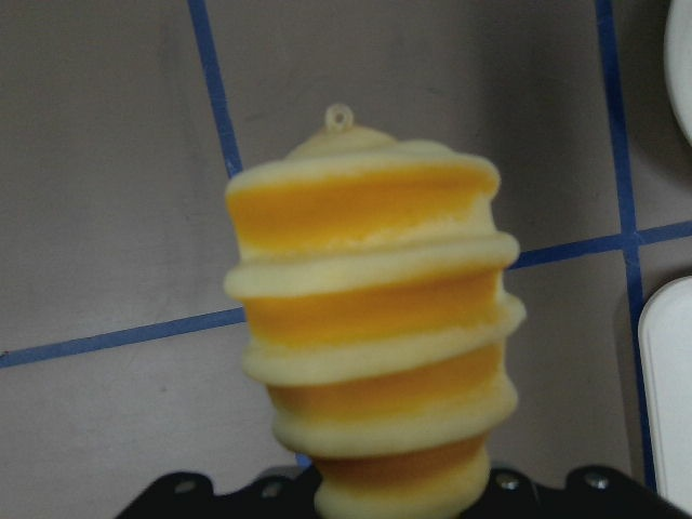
<question>Report the depth value at the point at x=436, y=221. I need it in millimeters.</question>
<answer>Somewhere near 100 mm.</answer>
<question>Give me the depth of the point at x=22, y=364. I need it in millimeters.</question>
<answer>Its depth is about 330 mm.</answer>
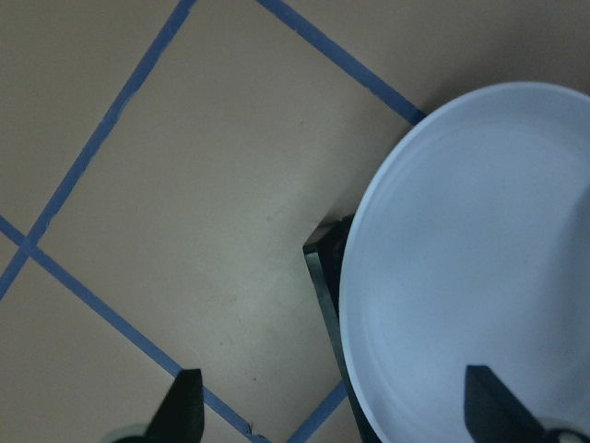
<question>Report the depth value at the point at x=339, y=387. I need it in millimeters.</question>
<answer>Somewhere near 271 mm.</answer>
<question>Give me the depth of the point at x=536, y=401. I need it in millimeters.</question>
<answer>Its depth is about 238 mm.</answer>
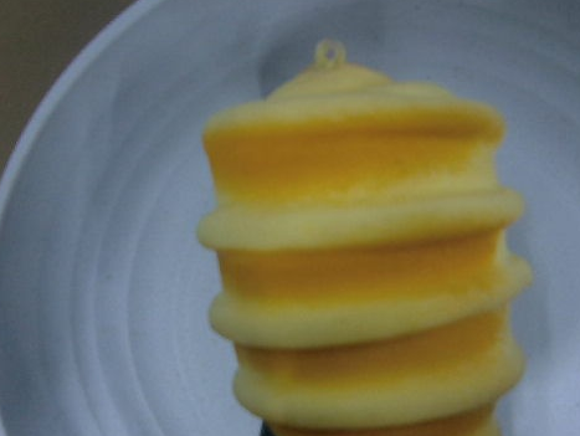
<question>Report the depth value at the point at x=180, y=334. I need it in millimeters.</question>
<answer>Somewhere near 161 mm.</answer>
<question>Give me the depth of the point at x=532, y=268. I need it in millimeters.</question>
<answer>Its depth is about 148 mm.</answer>
